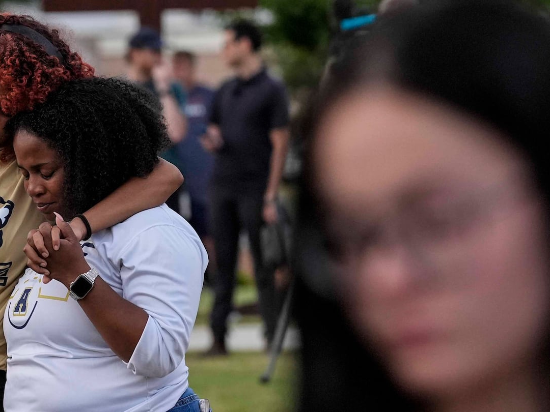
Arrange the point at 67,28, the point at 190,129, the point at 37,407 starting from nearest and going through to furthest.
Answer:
the point at 37,407
the point at 67,28
the point at 190,129

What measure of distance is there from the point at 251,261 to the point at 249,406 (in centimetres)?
157

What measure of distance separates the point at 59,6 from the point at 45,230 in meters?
5.73

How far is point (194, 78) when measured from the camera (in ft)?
33.3

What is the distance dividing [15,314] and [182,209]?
5069mm

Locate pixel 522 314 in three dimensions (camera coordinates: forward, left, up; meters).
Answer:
(0.63, -0.18, -0.08)

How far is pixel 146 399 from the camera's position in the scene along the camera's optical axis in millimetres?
2177

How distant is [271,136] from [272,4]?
453 inches

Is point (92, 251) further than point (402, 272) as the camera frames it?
Yes

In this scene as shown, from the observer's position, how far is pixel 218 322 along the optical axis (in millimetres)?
6254

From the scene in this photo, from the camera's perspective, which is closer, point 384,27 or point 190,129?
point 384,27

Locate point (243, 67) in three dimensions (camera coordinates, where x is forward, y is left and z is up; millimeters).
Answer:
(6332, 239, 1041)

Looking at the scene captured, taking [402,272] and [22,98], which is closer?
[402,272]

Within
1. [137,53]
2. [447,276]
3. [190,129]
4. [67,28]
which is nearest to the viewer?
[447,276]

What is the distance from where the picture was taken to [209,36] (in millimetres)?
28020

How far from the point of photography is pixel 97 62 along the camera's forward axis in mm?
25259

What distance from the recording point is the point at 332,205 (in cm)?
70

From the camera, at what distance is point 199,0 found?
7346mm

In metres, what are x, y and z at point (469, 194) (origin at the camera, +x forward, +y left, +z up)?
(0.63, -0.14, 0.01)

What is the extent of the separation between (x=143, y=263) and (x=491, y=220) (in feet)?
5.16

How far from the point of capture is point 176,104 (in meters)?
6.98

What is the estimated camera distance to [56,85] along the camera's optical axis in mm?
2278

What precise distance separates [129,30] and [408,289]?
29.0 meters
